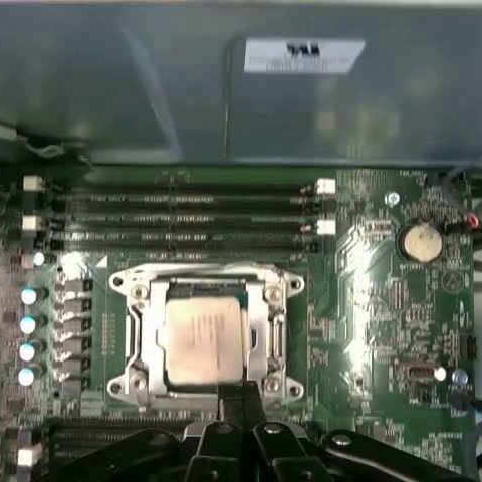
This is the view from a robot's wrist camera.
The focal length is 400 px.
- With the camera held level facing south, which way from centre lies the cpu cover at (159, 337), west or east?
(A) east
(B) west
- A
- Suppose the cpu cover at (159, 337) gets bumped rightward in the photo. Does that move it toward the centre?
(A) yes
(B) no
- A
